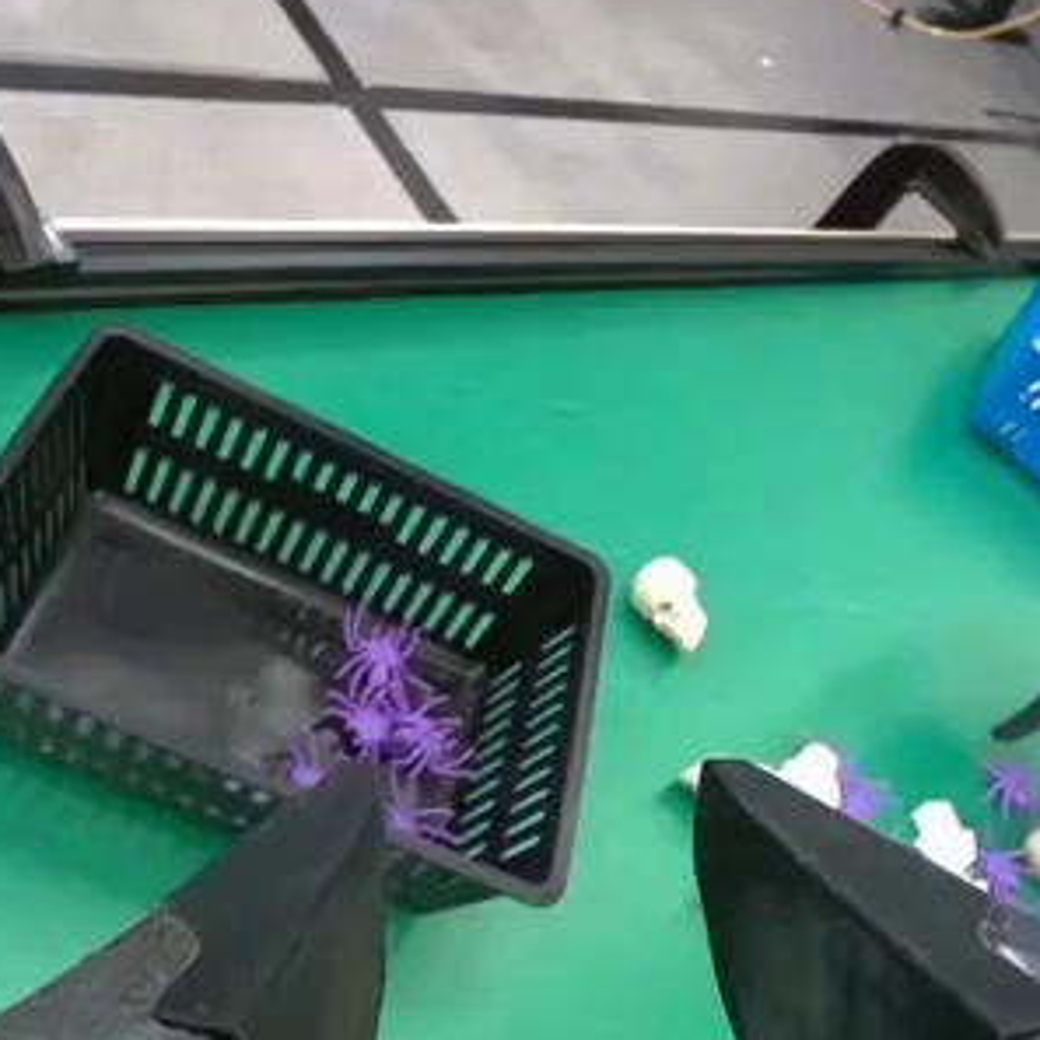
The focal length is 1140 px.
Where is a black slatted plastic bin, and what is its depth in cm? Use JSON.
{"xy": [183, 527], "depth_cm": 33.6}
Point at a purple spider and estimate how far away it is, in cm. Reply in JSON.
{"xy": [1013, 796], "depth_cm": 43.7}
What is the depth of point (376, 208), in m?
1.877
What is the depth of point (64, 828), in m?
0.276
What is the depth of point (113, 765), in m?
0.268
